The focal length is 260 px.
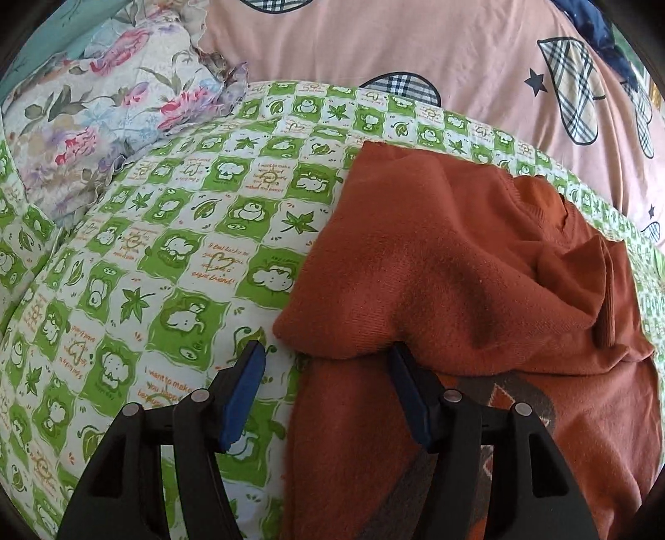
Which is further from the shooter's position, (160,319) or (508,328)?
(160,319)

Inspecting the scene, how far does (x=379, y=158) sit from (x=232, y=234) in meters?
0.136

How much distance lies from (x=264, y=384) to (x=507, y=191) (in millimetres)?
276

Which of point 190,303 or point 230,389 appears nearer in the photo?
point 230,389

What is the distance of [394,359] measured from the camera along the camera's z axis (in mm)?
104

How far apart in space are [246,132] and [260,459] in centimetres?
29.3

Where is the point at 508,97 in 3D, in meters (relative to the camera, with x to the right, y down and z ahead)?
(0.270, -0.270, 0.236)

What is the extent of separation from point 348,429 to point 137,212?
23.5 cm

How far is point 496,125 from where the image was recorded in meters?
0.278

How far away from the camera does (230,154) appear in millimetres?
220

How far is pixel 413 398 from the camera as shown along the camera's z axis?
0.261ft

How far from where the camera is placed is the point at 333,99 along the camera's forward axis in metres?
0.270

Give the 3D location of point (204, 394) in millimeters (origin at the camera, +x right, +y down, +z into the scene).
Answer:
(-42, 39, 74)

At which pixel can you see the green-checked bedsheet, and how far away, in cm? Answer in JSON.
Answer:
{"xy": [175, 233], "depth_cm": 16.7}

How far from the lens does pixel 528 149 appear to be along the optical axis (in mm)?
263

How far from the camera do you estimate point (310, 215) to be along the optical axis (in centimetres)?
18.6

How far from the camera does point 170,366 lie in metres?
0.110

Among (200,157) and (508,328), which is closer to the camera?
(508,328)
